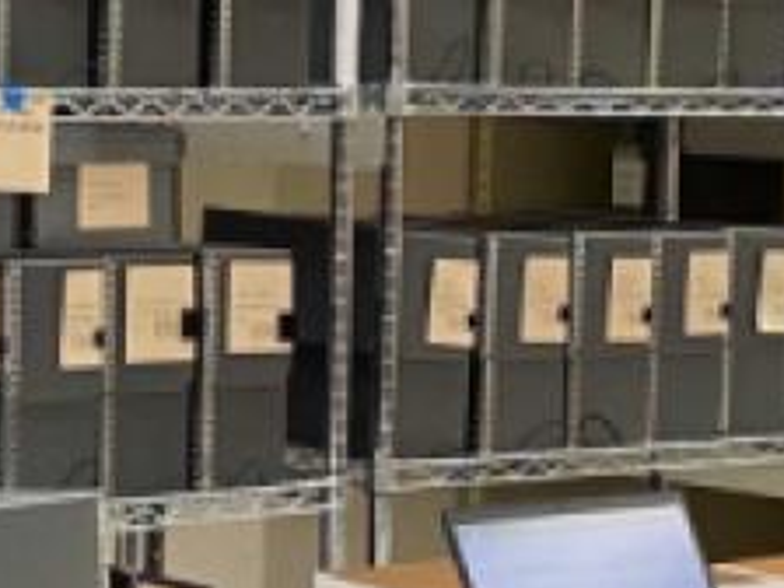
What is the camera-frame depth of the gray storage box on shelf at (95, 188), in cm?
368.8
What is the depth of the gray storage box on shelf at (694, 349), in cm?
432.8
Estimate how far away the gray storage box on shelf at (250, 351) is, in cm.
382.4
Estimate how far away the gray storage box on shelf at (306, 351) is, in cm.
402.7
